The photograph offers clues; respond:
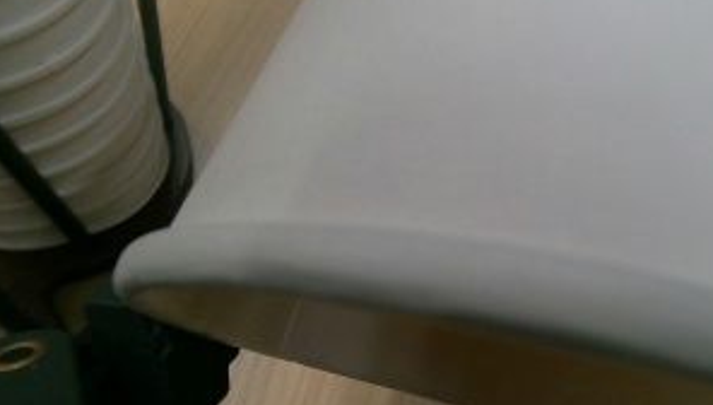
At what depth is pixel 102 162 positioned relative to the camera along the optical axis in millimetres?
184

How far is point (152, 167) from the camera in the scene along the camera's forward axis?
0.215m

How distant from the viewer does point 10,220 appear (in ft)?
0.612

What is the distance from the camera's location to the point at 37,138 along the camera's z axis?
0.519 ft

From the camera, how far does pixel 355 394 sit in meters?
0.204

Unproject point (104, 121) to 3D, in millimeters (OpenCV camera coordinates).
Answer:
(-80, -26, 175)

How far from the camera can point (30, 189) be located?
6.57 inches

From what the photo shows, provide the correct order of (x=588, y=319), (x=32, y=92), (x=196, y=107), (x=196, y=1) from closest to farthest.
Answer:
(x=588, y=319) < (x=32, y=92) < (x=196, y=107) < (x=196, y=1)

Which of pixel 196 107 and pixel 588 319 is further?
pixel 196 107

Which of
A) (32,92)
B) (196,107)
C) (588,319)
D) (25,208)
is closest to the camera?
(588,319)

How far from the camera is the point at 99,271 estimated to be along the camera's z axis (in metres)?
0.212

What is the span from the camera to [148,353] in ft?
0.215

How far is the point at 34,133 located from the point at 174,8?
0.169 metres

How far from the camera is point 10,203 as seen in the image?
178mm

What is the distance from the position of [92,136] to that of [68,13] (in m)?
0.043

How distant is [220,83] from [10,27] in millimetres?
148

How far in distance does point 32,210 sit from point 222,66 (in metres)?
0.130

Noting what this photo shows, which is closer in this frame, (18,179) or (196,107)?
(18,179)

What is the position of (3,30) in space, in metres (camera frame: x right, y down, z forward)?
(-0.082, -0.040, 0.130)

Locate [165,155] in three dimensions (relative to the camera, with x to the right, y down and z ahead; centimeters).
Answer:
(-8.0, -2.0, 22.8)

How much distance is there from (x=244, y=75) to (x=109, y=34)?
0.122m

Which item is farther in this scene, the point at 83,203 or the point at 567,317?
the point at 83,203
